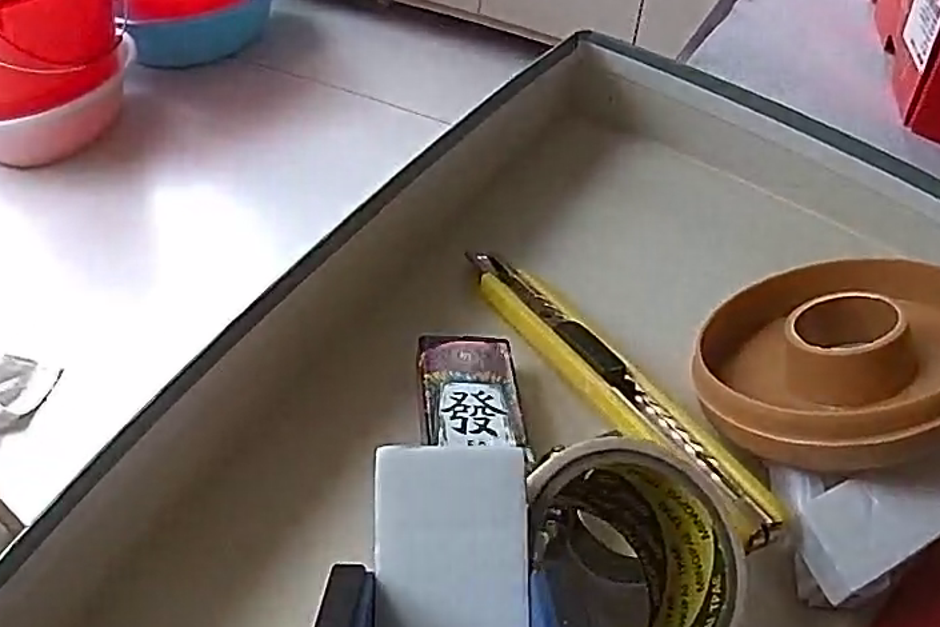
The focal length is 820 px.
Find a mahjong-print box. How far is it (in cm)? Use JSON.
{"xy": [474, 403], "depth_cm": 19.2}
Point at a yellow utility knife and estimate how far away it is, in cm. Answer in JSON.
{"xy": [600, 370], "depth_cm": 19.5}
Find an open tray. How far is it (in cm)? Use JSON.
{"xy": [228, 516], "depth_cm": 18.3}
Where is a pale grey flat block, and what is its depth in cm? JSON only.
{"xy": [451, 610], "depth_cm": 11.7}
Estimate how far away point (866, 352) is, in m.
0.169
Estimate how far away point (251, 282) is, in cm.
99.1
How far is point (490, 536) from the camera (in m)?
0.121
